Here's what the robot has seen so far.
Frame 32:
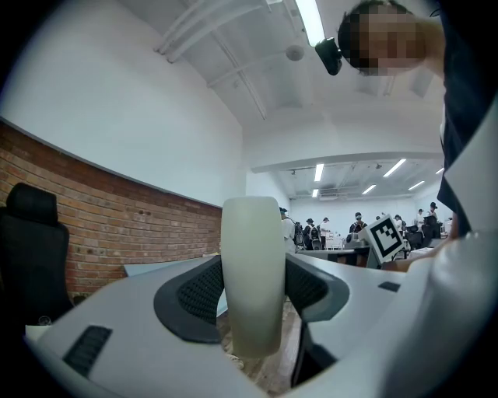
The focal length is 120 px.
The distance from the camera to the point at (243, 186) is 1.8 meters.
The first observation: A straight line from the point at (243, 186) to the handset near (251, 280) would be 1.7 meters long.
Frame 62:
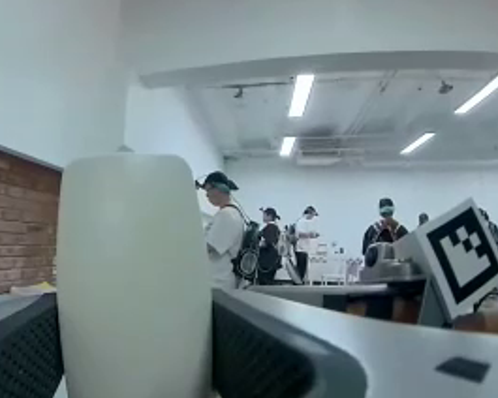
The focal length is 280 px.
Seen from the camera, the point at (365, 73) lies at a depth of 3.9 meters.
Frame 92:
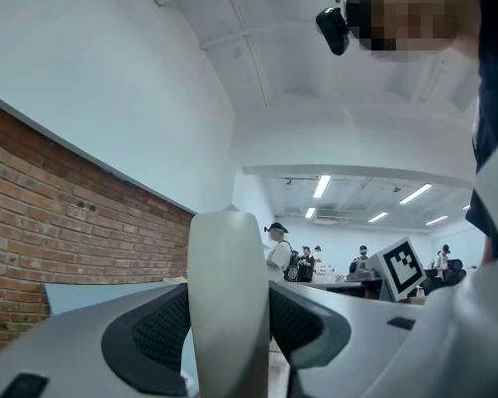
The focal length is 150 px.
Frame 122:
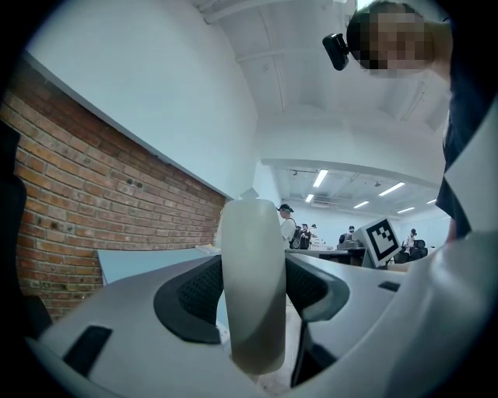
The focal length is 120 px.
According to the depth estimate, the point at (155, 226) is 0.7 meters from the camera.
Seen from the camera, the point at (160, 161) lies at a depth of 0.7 meters.
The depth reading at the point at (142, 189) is 0.6 meters.
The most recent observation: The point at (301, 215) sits 5.9 meters from the camera.
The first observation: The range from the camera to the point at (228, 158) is 1.7 meters.
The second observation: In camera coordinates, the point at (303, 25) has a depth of 1.6 meters.
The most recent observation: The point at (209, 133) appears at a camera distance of 1.0 meters.
